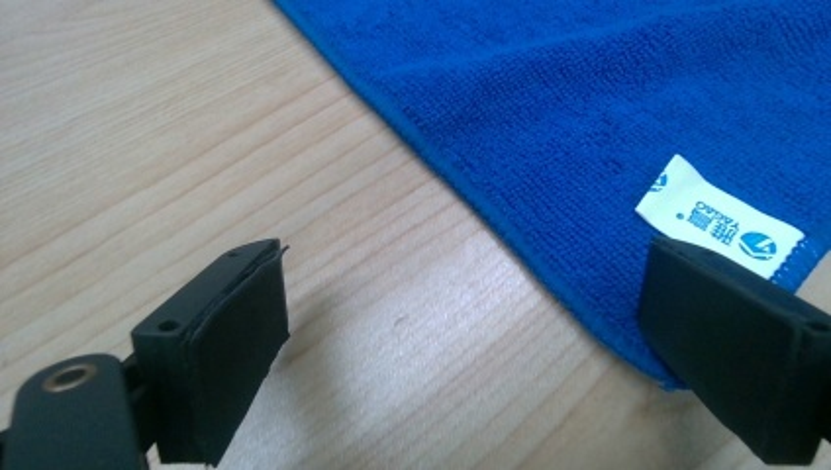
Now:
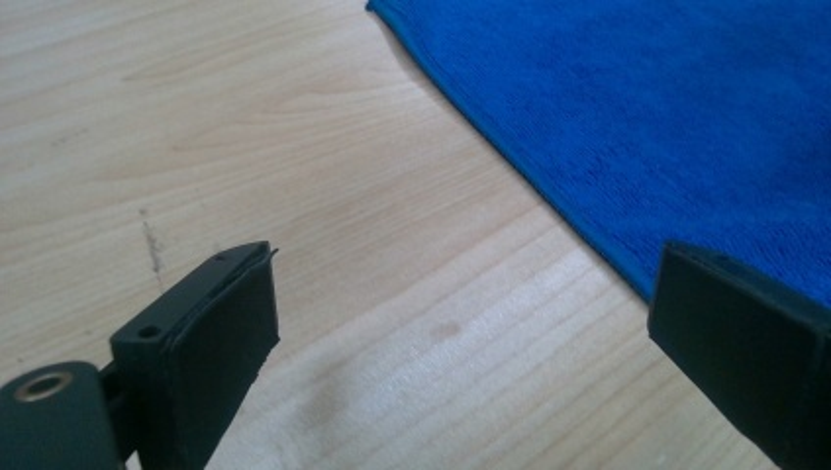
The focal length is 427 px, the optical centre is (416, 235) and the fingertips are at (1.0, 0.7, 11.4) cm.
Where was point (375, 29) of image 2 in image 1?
out of view
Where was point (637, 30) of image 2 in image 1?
out of view
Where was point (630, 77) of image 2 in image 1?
out of view
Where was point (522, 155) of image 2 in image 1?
[307, 18]
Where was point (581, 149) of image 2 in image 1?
[374, 5]
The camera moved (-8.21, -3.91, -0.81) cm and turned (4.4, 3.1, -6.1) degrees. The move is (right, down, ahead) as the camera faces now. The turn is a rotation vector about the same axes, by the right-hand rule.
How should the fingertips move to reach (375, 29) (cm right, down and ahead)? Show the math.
Match in image 1: out of view, so can't triangulate
Depth by eye ≈ 21.6 cm
Right of the camera = (x - centre x) × depth / focal length = (375 - 416) × 21.6 / 427 = -2.1 cm
Down from the camera = (y - centre y) × depth / focal length = (29 - 235) × 21.6 / 427 = -10.4 cm
Offset = (right, down, depth) - fingertips = (-2.1, -10.4, 21.6) - (1.0, 0.7, 11.4) = (-3.1, -11.1, 10.2) cm
If I closed now, would that point be between the fingertips? no
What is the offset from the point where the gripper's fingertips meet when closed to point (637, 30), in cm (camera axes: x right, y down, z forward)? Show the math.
Match in image 1: out of view, so can't triangulate
Depth by eye ≈ 21.5 cm
Right of the camera ≈ 11.3 cm
Down from the camera ≈ -10.4 cm
Offset = (right, down, depth) - fingertips = (11.3, -10.4, 21.5) - (1.0, 0.7, 11.4) = (10.3, -11.1, 10.1) cm
If I closed now, would that point be between the fingertips? no
